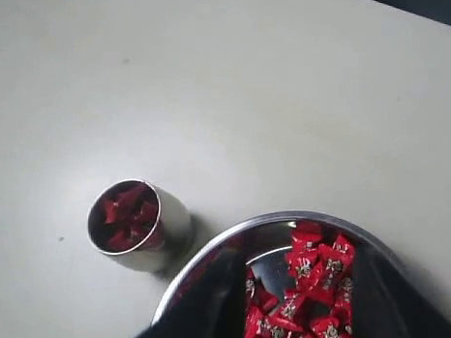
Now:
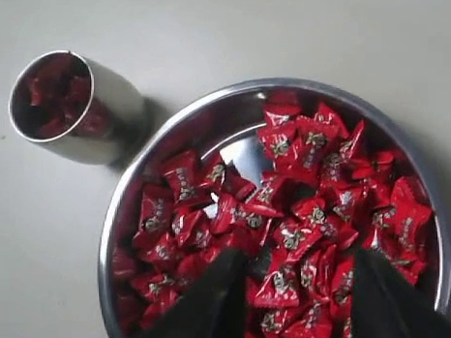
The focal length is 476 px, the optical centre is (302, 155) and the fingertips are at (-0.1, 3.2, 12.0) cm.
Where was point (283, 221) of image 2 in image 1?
[301, 335]
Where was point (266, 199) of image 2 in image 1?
[289, 315]
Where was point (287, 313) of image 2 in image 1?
out of view
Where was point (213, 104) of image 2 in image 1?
[251, 228]
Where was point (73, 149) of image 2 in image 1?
[130, 259]
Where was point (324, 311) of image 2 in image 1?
out of view
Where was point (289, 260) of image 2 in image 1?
out of view
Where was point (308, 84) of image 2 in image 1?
[330, 219]
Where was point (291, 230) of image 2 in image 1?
out of view
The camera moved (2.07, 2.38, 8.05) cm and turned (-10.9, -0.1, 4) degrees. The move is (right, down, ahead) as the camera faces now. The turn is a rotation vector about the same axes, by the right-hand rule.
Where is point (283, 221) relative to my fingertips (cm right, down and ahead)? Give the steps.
Match in image 1: (301, 335)
Lens distortion: small
Corrected for the turn = (301, 335) rotated by (10.9, 0.1, -4) degrees = (311, 237)
Parallax in x = 311 - 283 = 28 px
Pixels from centre = 311 - 302 = 9 px
Depth = (focal length * move right - pixels from centre * move ahead) / parallax = (476 * 2.07 - 9 * 8.05) / 28 = (985.32 - 72.45) / 28 = 912.87 / 28 = 32.6 cm
Right of the camera = (x - centre x) * depth / focal length = (283 - 302) * 32.6 / 476 = -1.3 cm
Down from the camera = (y - centre y) * depth / focal length = (221 - 155) * 32.6 / 476 = 4.5 cm
From the fingertips = (right, down, depth) - fingertips = (-1.3, 4.5, 32.6) - (-0.1, 3.2, 12.0) = (-1.2, 1.3, 20.6) cm
Is that point where the fingertips would close? no
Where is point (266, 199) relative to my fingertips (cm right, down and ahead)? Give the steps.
Match in image 1: (289, 315)
Lens distortion: small
Corrected for the turn = (289, 315) rotated by (10.9, 0.1, -4) degrees = (298, 220)
Parallax in x = 298 - 266 = 32 px
Pixels from centre = 298 - 302 = -4 px
Depth = (focal length * move right - pixels from centre * move ahead) / parallax = (476 * 2.07 - (-4) * 8.05) / 32 = (985.32 - (-32.2)) / 32 = 1017.52 / 32 = 31.8 cm
Right of the camera = (x - centre x) * depth / focal length = (266 - 302) * 31.8 / 476 = -2.4 cm
Down from the camera = (y - centre y) * depth / focal length = (199 - 155) * 31.8 / 476 = 2.9 cm
From the fingertips = (right, down, depth) - fingertips = (-2.4, 2.9, 31.8) - (-0.1, 3.2, 12.0) = (-2.3, -0.3, 19.8) cm
Is that point where the fingertips would close? no
